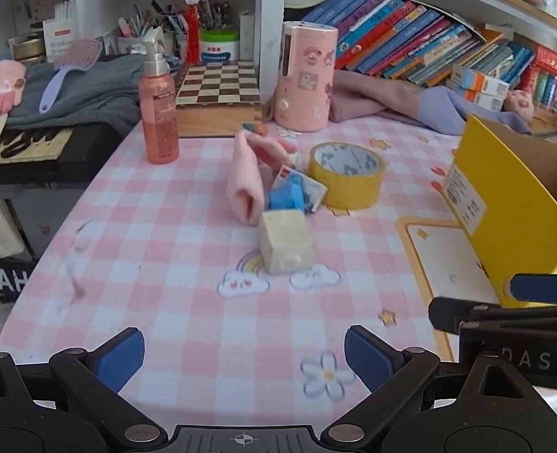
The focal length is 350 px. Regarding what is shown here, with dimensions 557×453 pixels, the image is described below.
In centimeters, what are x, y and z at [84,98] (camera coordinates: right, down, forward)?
(-29.9, -20.7, 46.0)

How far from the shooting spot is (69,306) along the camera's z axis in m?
0.247

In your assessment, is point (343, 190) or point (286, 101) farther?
point (286, 101)

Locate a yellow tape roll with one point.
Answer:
(347, 175)

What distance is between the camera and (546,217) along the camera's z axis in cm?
24.1

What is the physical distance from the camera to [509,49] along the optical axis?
2.073 ft

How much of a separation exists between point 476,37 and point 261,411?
851mm

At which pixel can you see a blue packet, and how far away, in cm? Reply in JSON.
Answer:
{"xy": [294, 194], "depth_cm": 34.5}

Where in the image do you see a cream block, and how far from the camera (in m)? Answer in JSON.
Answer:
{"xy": [287, 245], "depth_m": 0.288}

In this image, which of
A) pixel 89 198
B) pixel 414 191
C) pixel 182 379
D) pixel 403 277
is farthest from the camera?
pixel 414 191

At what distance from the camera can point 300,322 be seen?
26.4 cm

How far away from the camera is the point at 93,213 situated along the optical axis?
1.109ft

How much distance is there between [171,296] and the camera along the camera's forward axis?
27.0 cm

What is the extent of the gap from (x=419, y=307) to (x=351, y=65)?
585mm

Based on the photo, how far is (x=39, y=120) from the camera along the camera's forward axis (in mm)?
447

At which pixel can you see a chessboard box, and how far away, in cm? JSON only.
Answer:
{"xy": [219, 98], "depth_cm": 48.1}

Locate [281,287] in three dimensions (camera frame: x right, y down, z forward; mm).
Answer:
(3, 51, 289)

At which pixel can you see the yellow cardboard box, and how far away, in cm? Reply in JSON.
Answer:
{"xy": [525, 205], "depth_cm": 27.0}

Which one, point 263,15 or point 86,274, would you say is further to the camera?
point 263,15

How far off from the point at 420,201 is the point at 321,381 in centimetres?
27.6

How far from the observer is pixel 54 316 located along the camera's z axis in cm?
23.7

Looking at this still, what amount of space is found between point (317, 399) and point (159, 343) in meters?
0.121

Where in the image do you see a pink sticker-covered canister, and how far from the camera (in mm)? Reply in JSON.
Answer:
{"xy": [305, 77], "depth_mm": 466}
